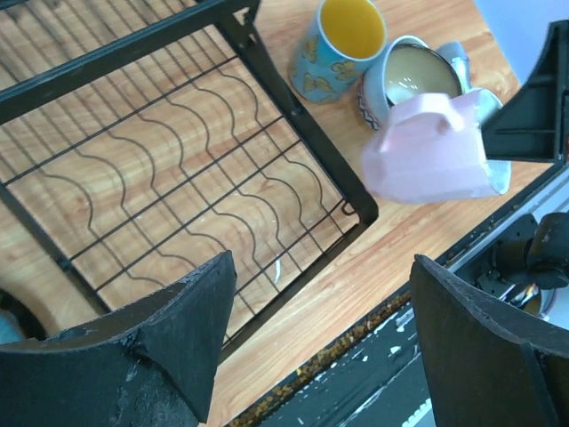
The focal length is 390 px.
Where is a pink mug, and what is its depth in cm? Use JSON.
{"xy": [425, 164], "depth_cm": 29.5}
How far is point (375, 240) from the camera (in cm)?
51.3
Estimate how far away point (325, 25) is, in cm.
45.1
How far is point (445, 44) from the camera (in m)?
0.580
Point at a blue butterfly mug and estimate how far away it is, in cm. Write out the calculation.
Position in the image: (325, 61)
Edges: (306, 33), (370, 66)
Apparent span = √((370 − 306)² + (66 − 33)²) = 72 px
True span ≈ 7.9 cm
Depth = focal length × true span ÷ apparent span = 390 × 7.9 ÷ 72 = 42.8 cm
